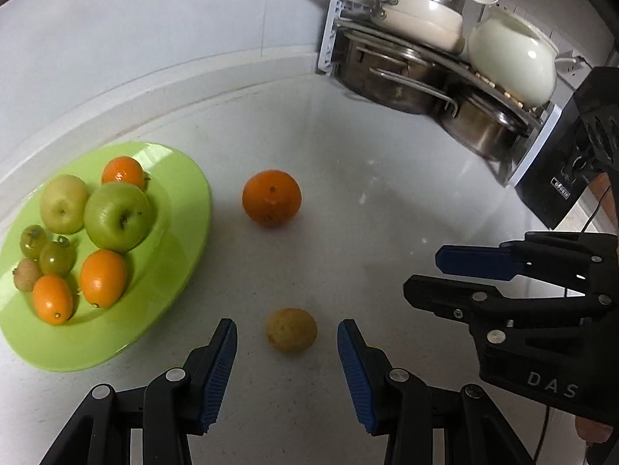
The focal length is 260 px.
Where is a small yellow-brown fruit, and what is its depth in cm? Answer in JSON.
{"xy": [290, 329], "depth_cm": 13.6}
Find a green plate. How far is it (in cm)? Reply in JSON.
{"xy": [179, 242], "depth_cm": 16.6}
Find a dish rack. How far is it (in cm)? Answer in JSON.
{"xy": [477, 76], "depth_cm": 23.2}
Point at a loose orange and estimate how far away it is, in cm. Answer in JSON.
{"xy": [271, 197], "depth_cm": 17.4}
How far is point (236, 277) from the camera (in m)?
0.174
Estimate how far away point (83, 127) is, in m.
0.212
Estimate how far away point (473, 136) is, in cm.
32.2
